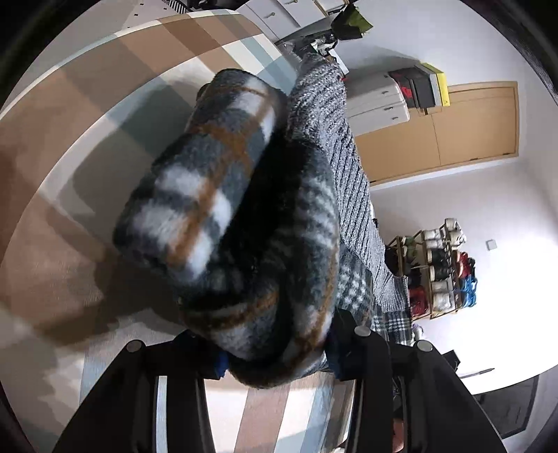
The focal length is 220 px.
Q: The spot at 360,359 and the spot at 380,213: which one is nearer to the camera?
A: spot at 360,359
Q: distance from camera to the spot at 391,181 in centimetres?
A: 218
Q: Find the difference in distance from the camera, the spot at 420,191 versus the spot at 287,334. (Unit: centimetres)
A: 186
Q: Report the depth value at the spot at 426,197. (Unit: centimetres)
A: 186
Q: For this image, determine the depth of the spot at 273,384. (Unit: centimetres)
A: 7
Q: Any idea how far the spot at 380,213 is from the spot at 360,359 in centimetres?
A: 231
